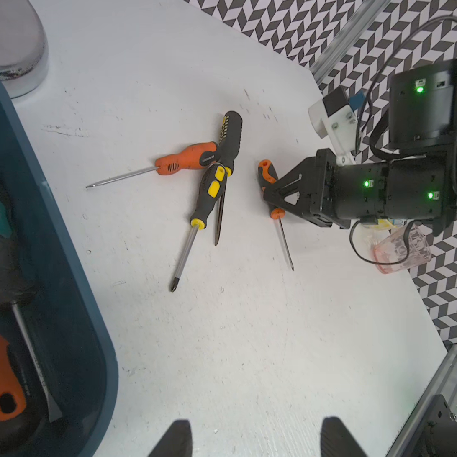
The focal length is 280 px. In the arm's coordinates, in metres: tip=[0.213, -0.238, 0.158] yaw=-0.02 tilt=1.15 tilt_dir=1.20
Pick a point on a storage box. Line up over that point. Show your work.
Storage box: at (96, 336)
Going straight down, the gripper lands at: (116, 437)
Offset right in the picture ≈ -0.039 m
Offset up in the picture ≈ 0.039 m
Picture right, in the arm's axes = (cos(yaw), sin(yaw)) = (cos(-0.02), sin(-0.02)) = (1.000, -0.020)
Picture up, in the arm's axes = (-sin(yaw), cos(yaw)) = (0.020, 1.000)
Move = offset right × picture right + offset up × picture up = -0.039 × (1.000, -0.020) + 0.039 × (0.020, 1.000) = (-0.038, 0.040) m
Target = tip + move = (0.213, -0.238) + (-0.038, 0.040) = (0.175, -0.198) m
Length of the move = √((-0.038)² + 0.040²) = 0.055 m
Lined up before the move (within 0.02 m)? 0.055 ≥ 0.02, so no
